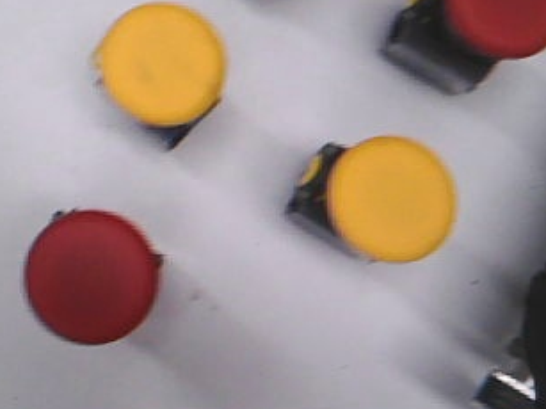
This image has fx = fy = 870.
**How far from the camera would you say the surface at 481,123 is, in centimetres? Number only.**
34.5

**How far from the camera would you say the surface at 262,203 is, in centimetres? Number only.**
33.1

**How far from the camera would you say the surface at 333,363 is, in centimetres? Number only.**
33.3

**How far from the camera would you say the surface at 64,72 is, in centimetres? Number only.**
32.2

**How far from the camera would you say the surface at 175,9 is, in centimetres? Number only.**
25.5

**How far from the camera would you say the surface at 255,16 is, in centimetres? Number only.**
33.4

